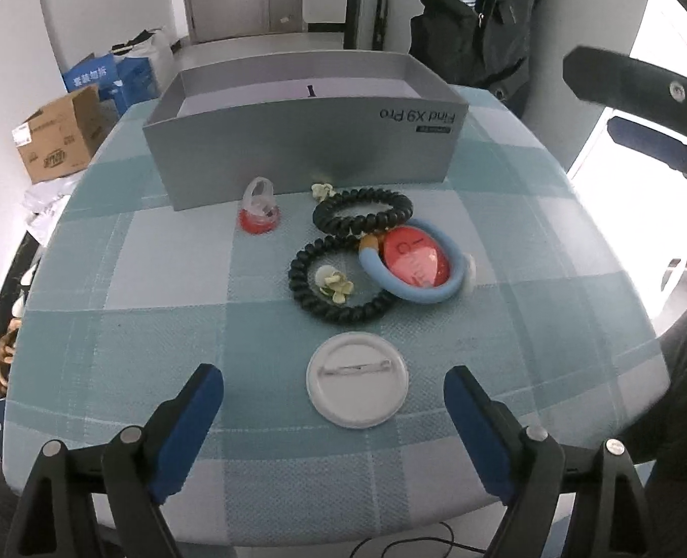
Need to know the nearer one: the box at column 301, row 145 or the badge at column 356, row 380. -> the badge
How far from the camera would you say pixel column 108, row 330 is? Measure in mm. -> 125 millimetres
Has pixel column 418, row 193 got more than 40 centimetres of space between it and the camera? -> no
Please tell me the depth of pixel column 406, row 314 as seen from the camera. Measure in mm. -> 144 millimetres
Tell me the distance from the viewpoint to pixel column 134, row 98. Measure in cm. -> 83 centimetres
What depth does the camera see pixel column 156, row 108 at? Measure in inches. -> 5 inches
